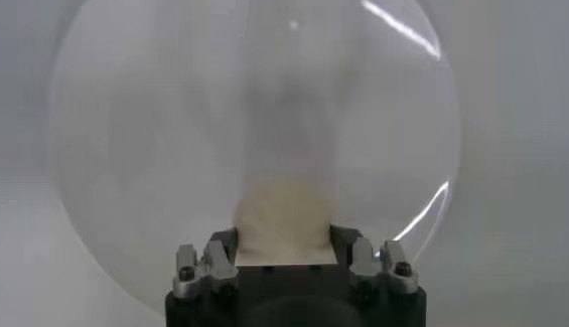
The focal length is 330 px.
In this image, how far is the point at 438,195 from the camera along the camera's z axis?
275 millimetres

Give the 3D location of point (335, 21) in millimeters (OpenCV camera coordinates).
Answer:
(43, -118, 277)

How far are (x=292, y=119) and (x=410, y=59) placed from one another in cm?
11.1

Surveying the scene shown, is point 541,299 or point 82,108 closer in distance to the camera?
point 82,108

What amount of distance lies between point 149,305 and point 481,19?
37.5cm

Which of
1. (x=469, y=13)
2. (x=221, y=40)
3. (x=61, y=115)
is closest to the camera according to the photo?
(x=61, y=115)

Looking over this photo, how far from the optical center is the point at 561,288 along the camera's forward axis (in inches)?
12.29

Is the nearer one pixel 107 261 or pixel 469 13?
pixel 107 261

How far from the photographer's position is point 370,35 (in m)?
0.279

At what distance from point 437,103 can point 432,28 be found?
6.0cm

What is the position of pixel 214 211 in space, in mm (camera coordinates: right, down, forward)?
(-57, 39, 266)

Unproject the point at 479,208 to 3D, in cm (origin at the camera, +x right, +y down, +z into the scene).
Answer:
(17.7, 4.1, 30.2)

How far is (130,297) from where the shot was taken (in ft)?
0.792

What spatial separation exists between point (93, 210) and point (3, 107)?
0.359ft

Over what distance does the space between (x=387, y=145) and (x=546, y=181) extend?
16.4cm

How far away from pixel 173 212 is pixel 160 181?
0.087ft

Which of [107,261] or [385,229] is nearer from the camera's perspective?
[107,261]

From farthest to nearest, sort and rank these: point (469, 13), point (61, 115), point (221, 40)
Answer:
point (469, 13)
point (221, 40)
point (61, 115)

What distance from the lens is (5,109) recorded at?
9.82 inches

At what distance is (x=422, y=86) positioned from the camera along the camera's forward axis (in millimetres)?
280

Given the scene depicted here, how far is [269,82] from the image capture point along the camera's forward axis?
0.898 feet

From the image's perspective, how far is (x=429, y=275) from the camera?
29.3cm

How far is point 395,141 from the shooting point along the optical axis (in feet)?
0.929
